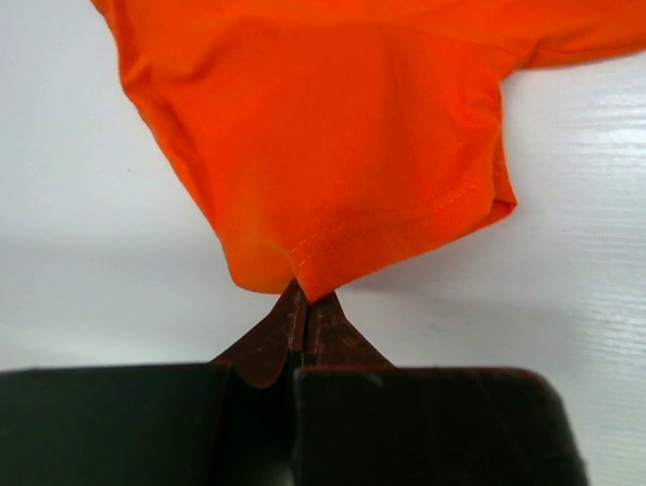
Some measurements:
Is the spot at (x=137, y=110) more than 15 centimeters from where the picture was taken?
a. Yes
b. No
a
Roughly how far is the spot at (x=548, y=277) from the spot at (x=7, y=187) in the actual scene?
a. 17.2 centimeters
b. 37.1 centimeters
b
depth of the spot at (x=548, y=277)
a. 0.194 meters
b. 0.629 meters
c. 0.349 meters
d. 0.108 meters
a
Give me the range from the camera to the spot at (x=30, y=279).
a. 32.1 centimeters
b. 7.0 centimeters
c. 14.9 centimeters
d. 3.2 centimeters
a
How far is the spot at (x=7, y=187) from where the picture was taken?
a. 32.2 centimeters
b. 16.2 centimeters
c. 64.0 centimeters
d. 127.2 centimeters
a
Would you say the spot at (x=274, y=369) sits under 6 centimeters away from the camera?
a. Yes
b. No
b
